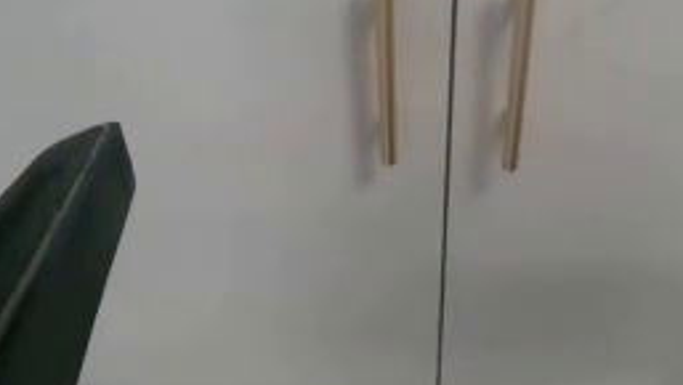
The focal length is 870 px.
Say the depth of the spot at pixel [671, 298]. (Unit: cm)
68.3 cm
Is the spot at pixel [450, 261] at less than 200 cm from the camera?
yes
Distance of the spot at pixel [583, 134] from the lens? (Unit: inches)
22.6 in
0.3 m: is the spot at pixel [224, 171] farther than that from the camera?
yes
